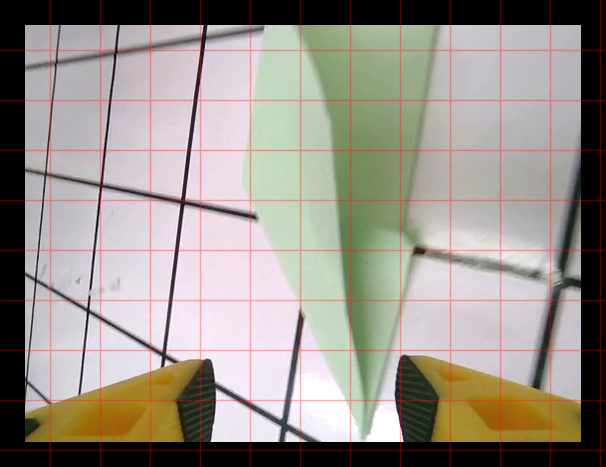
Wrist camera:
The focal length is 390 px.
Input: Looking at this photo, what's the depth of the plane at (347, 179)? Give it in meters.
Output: 0.179 meters
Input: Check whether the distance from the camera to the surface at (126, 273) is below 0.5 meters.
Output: yes
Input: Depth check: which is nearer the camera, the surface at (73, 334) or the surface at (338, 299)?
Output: the surface at (338, 299)
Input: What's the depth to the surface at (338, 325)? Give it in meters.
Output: 0.181 meters
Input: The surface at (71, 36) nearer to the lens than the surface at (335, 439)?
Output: no
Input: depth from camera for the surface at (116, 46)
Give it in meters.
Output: 0.292 meters
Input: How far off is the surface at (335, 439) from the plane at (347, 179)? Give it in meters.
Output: 0.120 meters
